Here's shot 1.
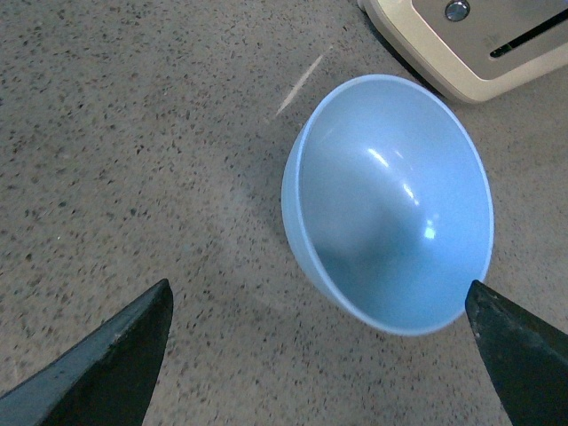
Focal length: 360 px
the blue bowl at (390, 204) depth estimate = 231 mm
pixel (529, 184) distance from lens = 366 mm
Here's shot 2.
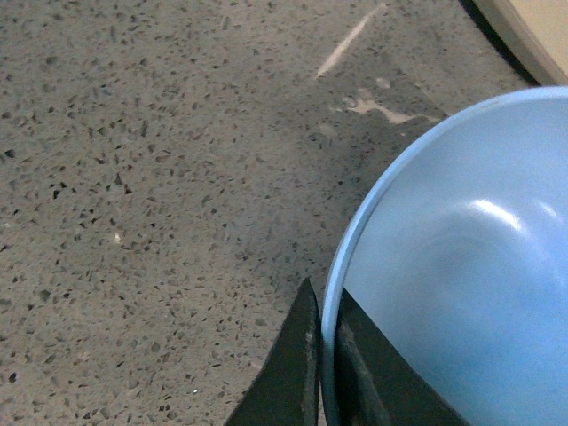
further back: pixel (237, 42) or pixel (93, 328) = pixel (237, 42)
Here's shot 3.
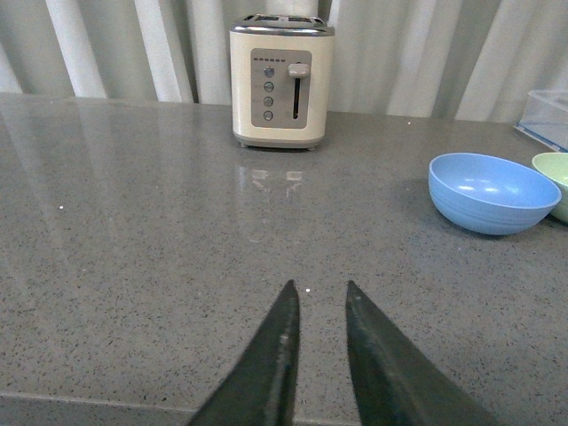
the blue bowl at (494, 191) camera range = 457 mm
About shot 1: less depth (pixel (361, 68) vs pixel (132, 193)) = pixel (132, 193)
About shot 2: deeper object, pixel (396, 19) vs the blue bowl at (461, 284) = pixel (396, 19)
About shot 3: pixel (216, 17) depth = 700 mm
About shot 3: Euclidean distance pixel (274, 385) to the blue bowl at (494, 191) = 485 mm
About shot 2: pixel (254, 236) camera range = 136 mm
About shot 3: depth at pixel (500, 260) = 358 mm
